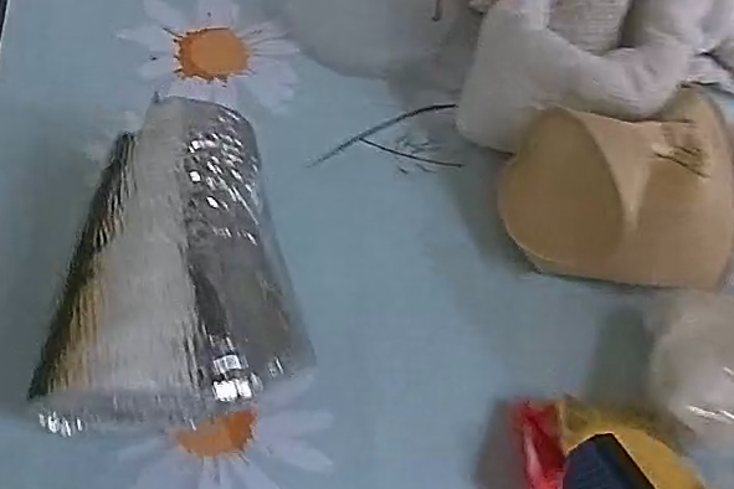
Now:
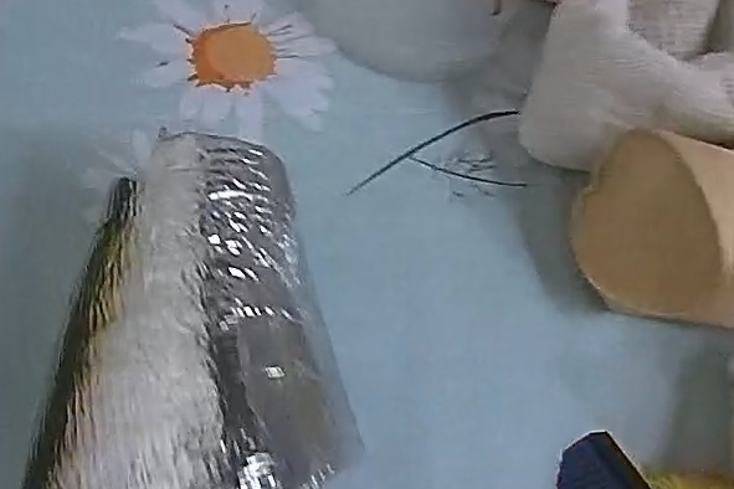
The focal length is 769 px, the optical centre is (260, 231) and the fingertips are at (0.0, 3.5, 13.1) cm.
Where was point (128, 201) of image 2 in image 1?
[126, 149]
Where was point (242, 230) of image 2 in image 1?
[218, 171]
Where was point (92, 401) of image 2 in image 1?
[94, 303]
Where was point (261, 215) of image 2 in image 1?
[233, 161]
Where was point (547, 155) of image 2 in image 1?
[478, 137]
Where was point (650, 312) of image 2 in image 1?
[571, 270]
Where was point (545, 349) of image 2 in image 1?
[480, 302]
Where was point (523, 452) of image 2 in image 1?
[461, 387]
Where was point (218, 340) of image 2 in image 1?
[196, 255]
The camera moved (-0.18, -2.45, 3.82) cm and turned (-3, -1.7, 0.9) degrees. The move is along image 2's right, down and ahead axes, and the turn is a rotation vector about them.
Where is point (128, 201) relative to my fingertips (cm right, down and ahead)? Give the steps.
Same point in image 1: (126, 149)
Lens distortion: small
Corrected for the turn = (126, 149) rotated by (3, 1.7, -0.9) degrees = (147, 110)
Shift in y = 110 − 201 = -91 px
Pixels from centre = 110 − 231 = -121 px
Depth = (focal length × move down − pixels from centre × move ahead) / shift = (769 × (-2.45) − (-121) × 3.82) / (-91) = (-1884.05 − (-462.22)) / (-91) = -1421.83 / (-91) = 15.6 cm
Right of the camera = (x − centre x) × depth / focal length = (128 − 260) × 15.6 / 769 = -2.7 cm
Down from the camera = (y − centre y) × depth / focal length = (201 − 231) × 15.6 / 769 = -0.6 cm
Offset = (right, down, depth) − fingertips = (-2.7, -0.6, 15.6) − (0.0, 3.5, 13.1) = (-2.7, -4.1, 2.5) cm
Between the fingers? no
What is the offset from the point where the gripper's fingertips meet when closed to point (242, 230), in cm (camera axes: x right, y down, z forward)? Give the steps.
Same point in image 1: (218, 171)
Lens distortion: small
Corrected for the turn = (218, 171) rotated by (3, 1.7, -0.9) degrees = (239, 131)
Shift in y = 131 − 230 = -99 px
Pixels from centre = 131 − 231 = -100 px
Depth = (focal length × move down − pixels from centre × move ahead) / shift = (769 × (-2.45) − (-100) × 3.82) / (-99) = (-1884.05 − (-382)) / (-99) = -1502.05 / (-99) = 15.2 cm
Right of the camera = (x − centre x) × depth / focal length = (242 − 260) × 15.2 / 769 = -0.4 cm
Down from the camera = (y − centre y) × depth / focal length = (230 − 231) × 15.2 / 769 = 0.0 cm
Offset = (right, down, depth) − fingertips = (-0.4, 0.0, 15.2) − (0.0, 3.5, 13.1) = (-0.4, -3.5, 2.1) cm
Between the fingers? no
